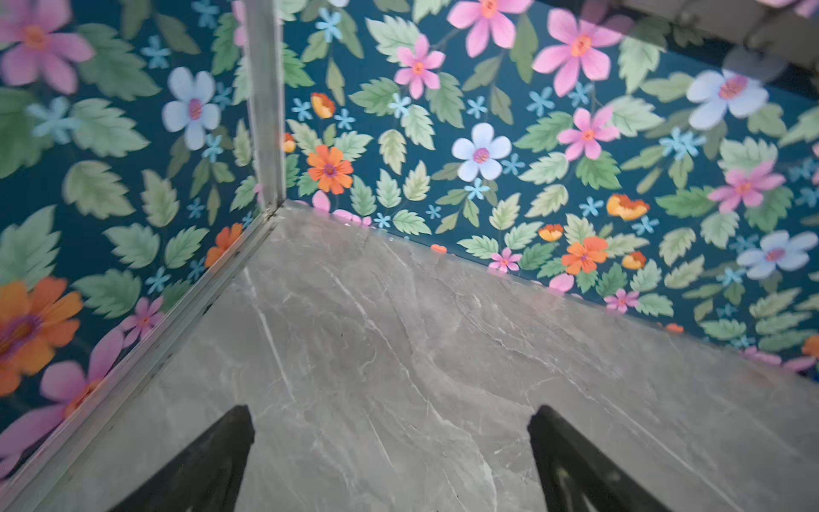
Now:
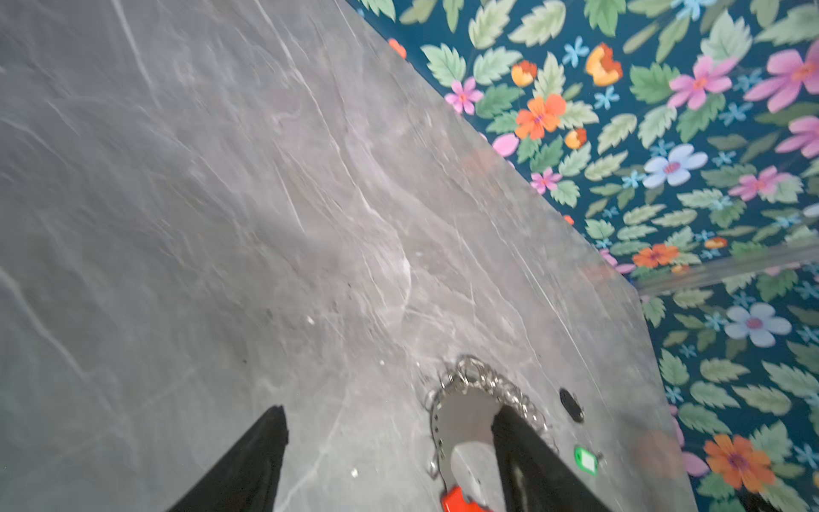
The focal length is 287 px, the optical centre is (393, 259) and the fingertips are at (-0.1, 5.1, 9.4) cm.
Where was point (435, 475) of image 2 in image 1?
out of view
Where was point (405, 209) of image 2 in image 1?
[475, 406]
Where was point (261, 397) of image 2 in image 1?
out of view
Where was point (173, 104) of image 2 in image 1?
[301, 393]
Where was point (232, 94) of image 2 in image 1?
[332, 365]
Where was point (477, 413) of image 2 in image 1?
out of view
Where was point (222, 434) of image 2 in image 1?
out of view
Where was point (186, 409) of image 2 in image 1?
out of view
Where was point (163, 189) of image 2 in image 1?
[300, 467]
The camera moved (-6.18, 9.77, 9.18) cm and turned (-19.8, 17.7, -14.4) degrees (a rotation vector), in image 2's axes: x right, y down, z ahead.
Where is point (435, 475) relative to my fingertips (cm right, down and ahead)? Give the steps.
In image 1: out of view, so can't triangulate
Depth ~ 23.8 cm
Right of the camera ~ 3.5 cm
Down from the camera ~ 16.8 cm
From the fingertips = (right, down, depth) - fingertips = (3.5, 16.8, 23.8) - (-0.1, 5.1, 9.4) = (3.6, 11.7, 14.4) cm
Would closing now pinch that exact spot? no
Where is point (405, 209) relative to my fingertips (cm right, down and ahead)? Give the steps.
In image 1: (475, 406)
Lens distortion: small, but non-square pixels can throw off triangulation
Depth ~ 32.3 cm
Right of the camera ~ 1.4 cm
Down from the camera ~ -5.2 cm
From the fingertips = (right, down, depth) - fingertips = (1.4, -5.2, 32.3) - (-0.1, 5.1, 9.4) = (1.5, -10.3, 22.9) cm
Would closing now pinch that exact spot? no
